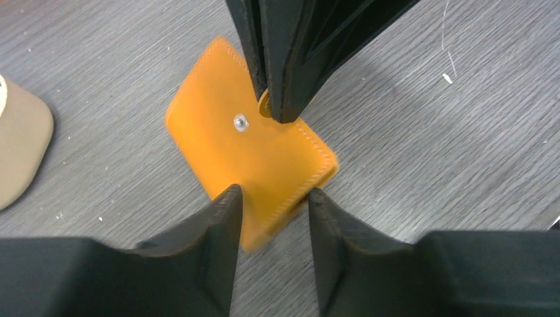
Depth-wise, of the spot at (435, 207) and the spot at (367, 105), the nearer is the spot at (435, 207).
The camera is separated from the spot at (306, 63) by 0.099 metres.
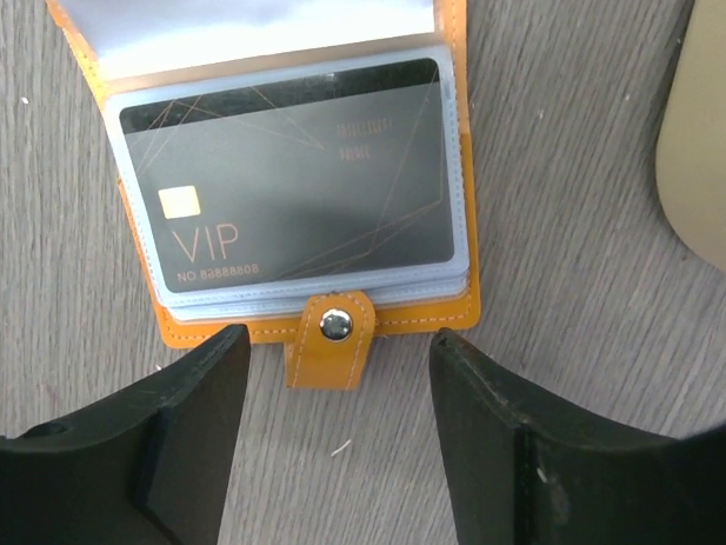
Depth-wise, of the spot at (644, 52) and the spot at (598, 308), the nearer is the spot at (644, 52).
The camera is separated from the spot at (451, 245) by 0.142 metres.
